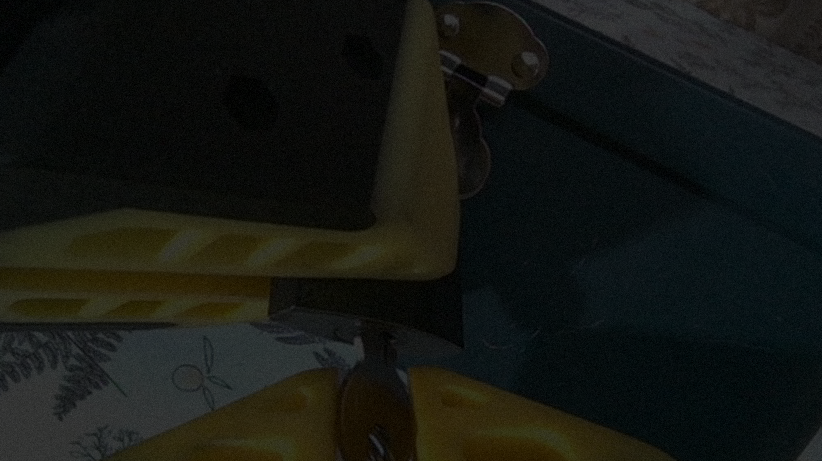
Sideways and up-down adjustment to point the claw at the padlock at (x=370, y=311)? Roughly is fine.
left: 1 millimetre, then up: 15 millimetres
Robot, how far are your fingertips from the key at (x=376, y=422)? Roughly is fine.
12 millimetres
